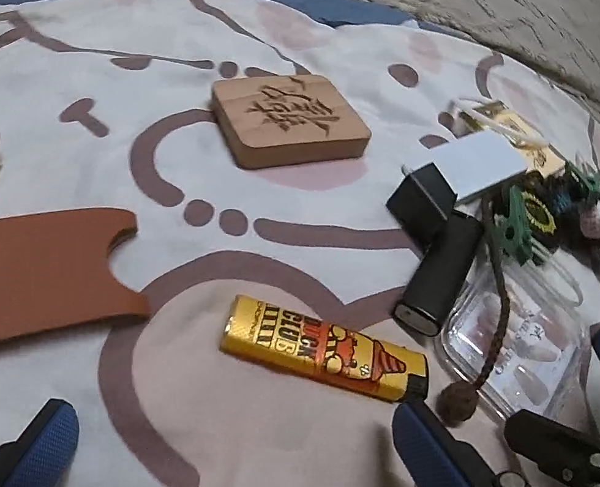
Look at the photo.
Depth to the spot at [349, 241], please. Measure in inches. No need to be exact. Answer in a sentence. From where the picture was taken, the spot at [349, 241] is about 6 in away.
I want the depth gap: how far behind the spot at [106, 237] is the spot at [370, 12], in inches? No need to be exact. Answer in a sentence. Along the optical axis, the spot at [370, 12] is offset behind the spot at [106, 237] by 7 in.
Is the spot at [501, 187] more remote from the camera than the spot at [444, 405]? Return a boolean. true
Compute the norm of the vector from the spot at [501, 187] to the spot at [370, 12]. Measure in inches. No need to be exact. Answer in a sentence. Going straight from the spot at [501, 187] to the spot at [370, 12] covers 9 in.
distance from camera to the spot at [517, 431], in inches? No need to be exact. Answer in a sentence. Measured from the camera, the spot at [517, 431] is 5 in away.
Looking at this photo, what's the depth of the spot at [532, 180], in inches? No need to be exact. Answer in a sentence. From the lens, the spot at [532, 180] is about 8 in away.
